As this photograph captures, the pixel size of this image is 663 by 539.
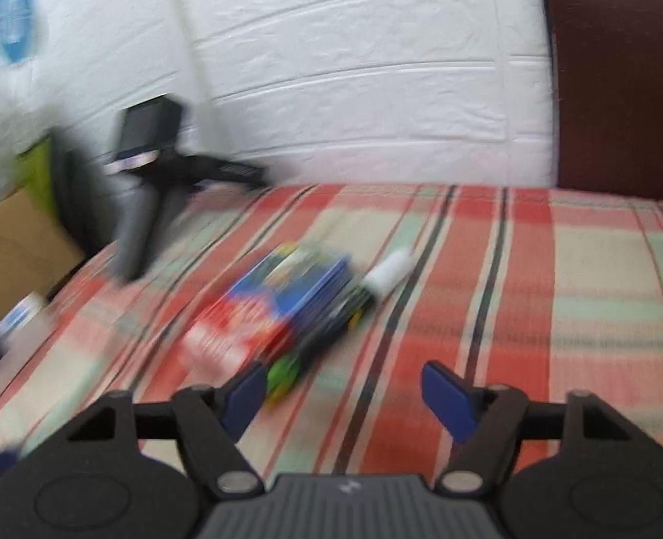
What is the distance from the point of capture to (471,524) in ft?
0.141

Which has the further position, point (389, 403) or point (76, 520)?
point (389, 403)

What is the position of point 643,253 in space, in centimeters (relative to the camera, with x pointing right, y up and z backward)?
(21.6, 1.3, -19.9)

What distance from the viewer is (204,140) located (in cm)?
43.2

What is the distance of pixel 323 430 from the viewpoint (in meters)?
0.167

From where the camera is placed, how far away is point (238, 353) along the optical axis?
0.192 meters

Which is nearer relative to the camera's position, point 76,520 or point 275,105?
point 76,520

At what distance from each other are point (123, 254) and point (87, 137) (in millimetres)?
362

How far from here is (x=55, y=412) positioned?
0.210m

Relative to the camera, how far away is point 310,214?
335 millimetres

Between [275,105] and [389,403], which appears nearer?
[389,403]

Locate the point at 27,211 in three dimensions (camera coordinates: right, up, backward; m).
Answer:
(-0.440, 0.087, -0.415)

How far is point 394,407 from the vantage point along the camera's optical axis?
170 millimetres

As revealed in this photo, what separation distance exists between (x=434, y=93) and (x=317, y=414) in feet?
0.936

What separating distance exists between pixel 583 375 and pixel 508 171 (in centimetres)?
23.2

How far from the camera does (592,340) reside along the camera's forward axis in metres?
0.163

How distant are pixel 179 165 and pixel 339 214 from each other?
161 mm

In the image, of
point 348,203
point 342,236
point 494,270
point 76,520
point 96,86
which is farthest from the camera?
point 96,86

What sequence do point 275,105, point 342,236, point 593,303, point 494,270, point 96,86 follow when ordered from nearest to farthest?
point 593,303 < point 494,270 < point 342,236 < point 275,105 < point 96,86

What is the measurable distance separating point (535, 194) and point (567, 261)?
0.331 feet

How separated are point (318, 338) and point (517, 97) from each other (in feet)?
0.869

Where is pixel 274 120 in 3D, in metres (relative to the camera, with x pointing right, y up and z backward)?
(-0.064, 0.162, -0.390)

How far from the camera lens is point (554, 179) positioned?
30.3 cm
